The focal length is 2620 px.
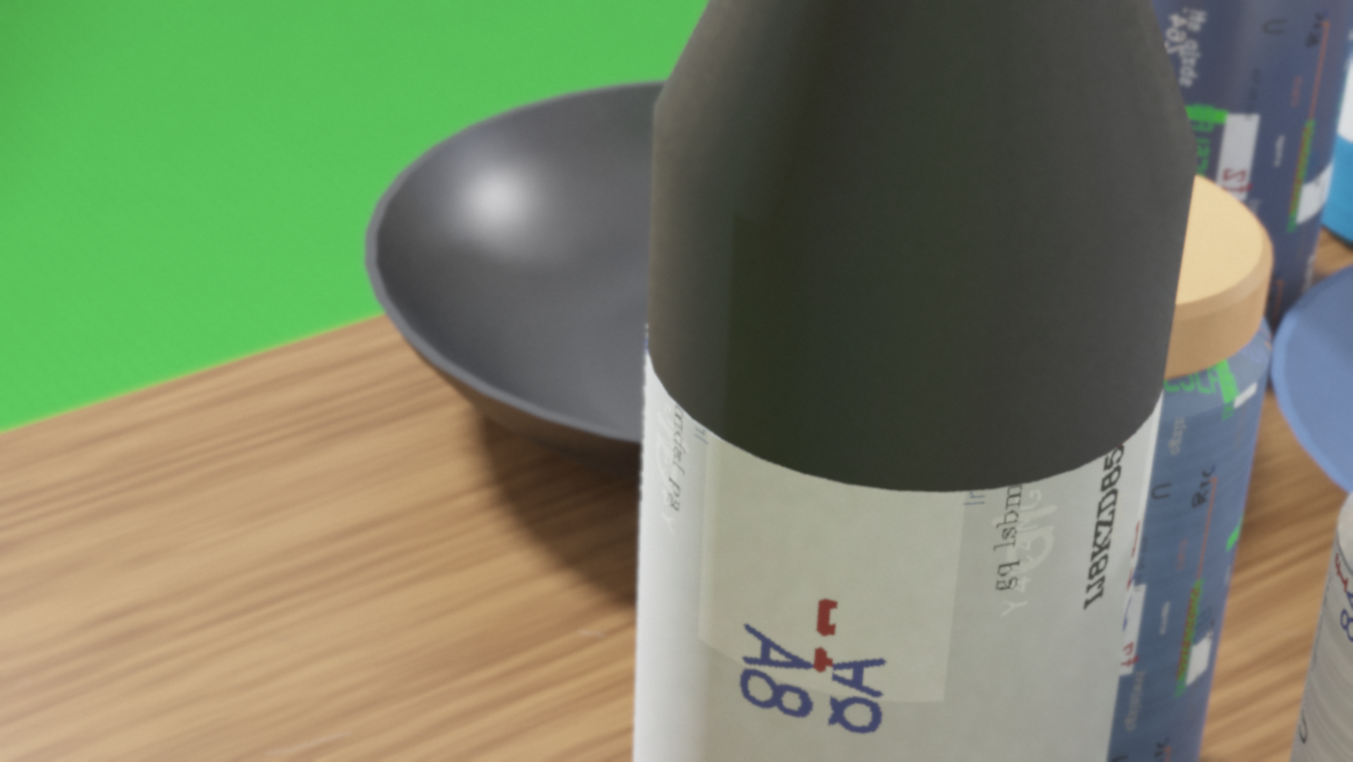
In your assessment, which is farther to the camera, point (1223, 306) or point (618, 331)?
point (618, 331)

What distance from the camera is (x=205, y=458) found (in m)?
0.62

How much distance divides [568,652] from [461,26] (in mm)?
2233

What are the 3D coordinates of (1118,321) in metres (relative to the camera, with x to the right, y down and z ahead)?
(0.059, -0.008, 0.350)

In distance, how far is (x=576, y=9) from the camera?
279.0 centimetres

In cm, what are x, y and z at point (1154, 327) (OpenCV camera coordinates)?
(6.6, -0.7, 35.9)

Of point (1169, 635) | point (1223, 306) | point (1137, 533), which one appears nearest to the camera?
point (1137, 533)

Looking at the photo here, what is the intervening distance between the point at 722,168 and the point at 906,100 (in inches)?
1.09

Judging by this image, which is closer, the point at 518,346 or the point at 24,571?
the point at 24,571

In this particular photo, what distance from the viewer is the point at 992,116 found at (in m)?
0.33

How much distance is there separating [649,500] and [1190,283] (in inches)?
4.38

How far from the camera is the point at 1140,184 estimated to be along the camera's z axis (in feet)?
1.13

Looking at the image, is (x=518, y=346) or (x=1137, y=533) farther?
(x=518, y=346)

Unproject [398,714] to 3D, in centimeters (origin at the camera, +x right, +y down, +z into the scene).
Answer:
(-5.8, 6.9, 54.3)

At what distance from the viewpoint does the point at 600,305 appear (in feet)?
2.23

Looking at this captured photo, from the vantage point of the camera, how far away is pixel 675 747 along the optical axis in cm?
39.9

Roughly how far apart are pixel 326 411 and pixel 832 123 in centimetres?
32.5

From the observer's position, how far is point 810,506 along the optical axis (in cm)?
35.8

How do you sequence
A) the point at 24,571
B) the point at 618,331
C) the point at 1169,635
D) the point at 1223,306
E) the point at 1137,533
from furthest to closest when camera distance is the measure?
the point at 618,331 → the point at 24,571 → the point at 1169,635 → the point at 1223,306 → the point at 1137,533

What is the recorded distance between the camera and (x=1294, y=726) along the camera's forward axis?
0.55 metres

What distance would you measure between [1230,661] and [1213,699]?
14 millimetres

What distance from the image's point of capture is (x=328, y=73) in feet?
8.66
